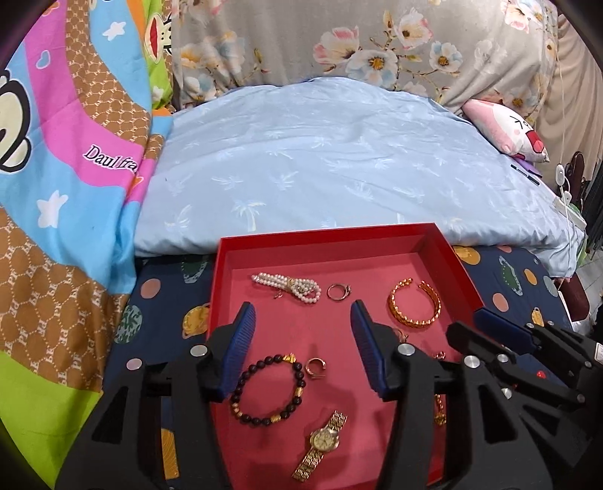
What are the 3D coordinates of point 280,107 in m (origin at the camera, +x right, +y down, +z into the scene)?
(-0.060, -0.403, 0.597)

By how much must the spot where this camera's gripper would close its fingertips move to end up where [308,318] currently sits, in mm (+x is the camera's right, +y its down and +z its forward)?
(7, 35, 81)

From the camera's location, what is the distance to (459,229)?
25.7 cm

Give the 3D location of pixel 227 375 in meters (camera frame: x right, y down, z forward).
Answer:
(-0.027, 0.048, 0.072)

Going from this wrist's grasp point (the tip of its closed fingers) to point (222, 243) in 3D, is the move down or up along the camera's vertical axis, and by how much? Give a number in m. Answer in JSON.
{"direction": "up", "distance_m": 0.036}

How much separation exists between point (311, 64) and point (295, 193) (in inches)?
30.28

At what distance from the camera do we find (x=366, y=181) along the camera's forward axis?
0.32 metres

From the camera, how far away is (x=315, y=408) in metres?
0.15

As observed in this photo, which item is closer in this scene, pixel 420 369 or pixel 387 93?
pixel 420 369

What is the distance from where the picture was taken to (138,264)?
0.25 meters

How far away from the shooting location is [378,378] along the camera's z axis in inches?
2.64

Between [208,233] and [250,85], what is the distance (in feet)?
2.73

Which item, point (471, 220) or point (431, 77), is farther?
point (431, 77)

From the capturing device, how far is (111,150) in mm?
271

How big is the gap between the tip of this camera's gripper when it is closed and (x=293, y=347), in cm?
8.3

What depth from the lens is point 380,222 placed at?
258 millimetres

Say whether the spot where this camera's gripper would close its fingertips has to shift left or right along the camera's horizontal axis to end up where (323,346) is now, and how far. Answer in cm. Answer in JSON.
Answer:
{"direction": "right", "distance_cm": 2.0}

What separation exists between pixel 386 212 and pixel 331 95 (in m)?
0.67

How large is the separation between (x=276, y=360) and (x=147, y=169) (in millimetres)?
349

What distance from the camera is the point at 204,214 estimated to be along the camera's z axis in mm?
259

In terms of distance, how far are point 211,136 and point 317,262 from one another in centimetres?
37.9

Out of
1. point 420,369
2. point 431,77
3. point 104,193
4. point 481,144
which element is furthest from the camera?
point 431,77

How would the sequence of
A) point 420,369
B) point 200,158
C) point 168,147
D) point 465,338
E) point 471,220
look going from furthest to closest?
point 168,147, point 200,158, point 471,220, point 465,338, point 420,369

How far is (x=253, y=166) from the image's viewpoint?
333 millimetres

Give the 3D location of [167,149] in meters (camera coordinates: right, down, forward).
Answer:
(-0.280, -0.199, 0.397)

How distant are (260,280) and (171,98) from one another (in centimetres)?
78.2

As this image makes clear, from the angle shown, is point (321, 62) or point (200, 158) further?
point (321, 62)
